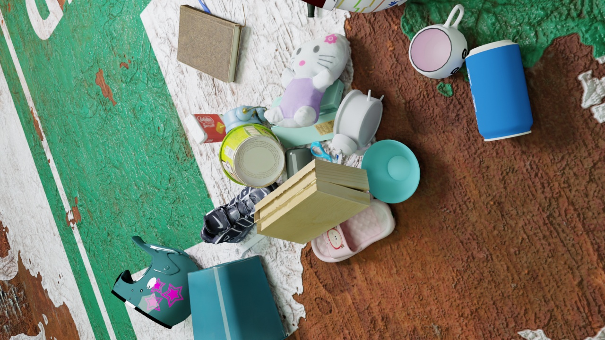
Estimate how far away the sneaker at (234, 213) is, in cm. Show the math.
Edge pixels: (200, 237), (278, 185)
True size across the line of sight ~ 22.8 cm
Size in pixels = sqrt((278 - 200)**2 + (237 - 185)**2) = 94 px
Focal length ~ 430 px
Depth = focal length * true size / size in pixels = 430 * 22.8 / 94 = 104.3 cm
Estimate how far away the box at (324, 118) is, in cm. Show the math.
Edge pixels: (275, 134), (344, 85)
True size across the line of sight ~ 18.5 cm
Size in pixels = sqrt((344 - 275)**2 + (134 - 85)**2) = 85 px
Depth = focal length * true size / size in pixels = 430 * 18.5 / 85 = 93.6 cm
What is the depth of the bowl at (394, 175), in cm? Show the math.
Edge pixels: (390, 139), (390, 203)
True size across the line of sight ~ 12.4 cm
Size in pixels = 203 - 139 = 64 px
Depth = focal length * true size / size in pixels = 430 * 12.4 / 64 = 83.3 cm
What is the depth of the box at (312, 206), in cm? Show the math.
Edge pixels: (258, 233), (364, 169)
True size across the line of sight ~ 25.4 cm
Size in pixels = sqrt((364 - 258)**2 + (233 - 169)**2) = 124 px
Depth = focal length * true size / size in pixels = 430 * 25.4 / 124 = 88.1 cm
